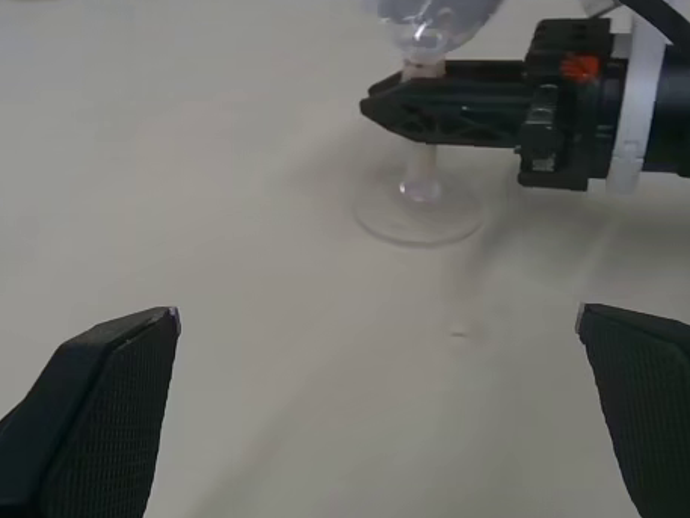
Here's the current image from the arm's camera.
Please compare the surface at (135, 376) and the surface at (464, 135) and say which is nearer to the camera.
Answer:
The surface at (135, 376).
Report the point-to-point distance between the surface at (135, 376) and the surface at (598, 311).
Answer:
The distance is about 2.9 inches.
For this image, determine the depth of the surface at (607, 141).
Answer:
It's about 8.9 inches away.
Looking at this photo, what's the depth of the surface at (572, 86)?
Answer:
Roughly 8.8 inches.
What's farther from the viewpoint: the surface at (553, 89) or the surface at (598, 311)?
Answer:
Probably the surface at (553, 89).
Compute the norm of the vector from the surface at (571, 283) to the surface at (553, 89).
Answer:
Close to 3.3 inches.
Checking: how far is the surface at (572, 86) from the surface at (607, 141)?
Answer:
roughly 1.0 inches
